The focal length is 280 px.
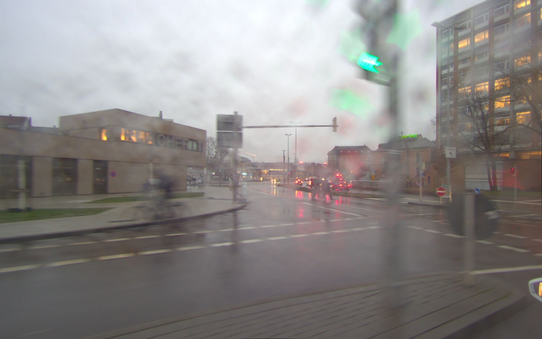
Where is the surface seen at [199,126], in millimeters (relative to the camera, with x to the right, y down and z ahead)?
(-9550, -5600, 35967)

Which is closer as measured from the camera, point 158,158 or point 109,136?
point 109,136

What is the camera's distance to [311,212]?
22128 mm

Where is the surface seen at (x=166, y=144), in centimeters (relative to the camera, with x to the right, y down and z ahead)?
(-1187, -290, 3102)

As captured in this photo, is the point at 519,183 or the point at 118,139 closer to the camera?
the point at 118,139

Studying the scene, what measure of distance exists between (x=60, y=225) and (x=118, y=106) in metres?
20.0

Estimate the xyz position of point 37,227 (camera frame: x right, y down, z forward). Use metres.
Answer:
(-6.62, 1.51, 7.81)

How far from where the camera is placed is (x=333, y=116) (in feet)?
73.6

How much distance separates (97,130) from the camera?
87.3 feet

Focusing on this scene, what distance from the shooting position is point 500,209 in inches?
652

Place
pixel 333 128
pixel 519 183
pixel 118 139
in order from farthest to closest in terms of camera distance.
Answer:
pixel 519 183 → pixel 118 139 → pixel 333 128

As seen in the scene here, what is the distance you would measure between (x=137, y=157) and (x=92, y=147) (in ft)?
14.2

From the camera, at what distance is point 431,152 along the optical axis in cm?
2007

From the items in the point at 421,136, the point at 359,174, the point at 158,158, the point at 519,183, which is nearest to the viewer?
the point at 421,136

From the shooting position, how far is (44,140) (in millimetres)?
20418

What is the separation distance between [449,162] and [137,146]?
27.2 m

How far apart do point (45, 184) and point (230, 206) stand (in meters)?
16.1

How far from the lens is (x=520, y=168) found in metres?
43.4

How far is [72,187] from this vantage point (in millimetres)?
22527

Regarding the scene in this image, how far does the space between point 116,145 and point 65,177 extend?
4.83 metres

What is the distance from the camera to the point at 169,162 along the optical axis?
31.5m

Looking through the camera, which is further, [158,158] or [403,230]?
[158,158]

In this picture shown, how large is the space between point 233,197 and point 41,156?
1437 centimetres
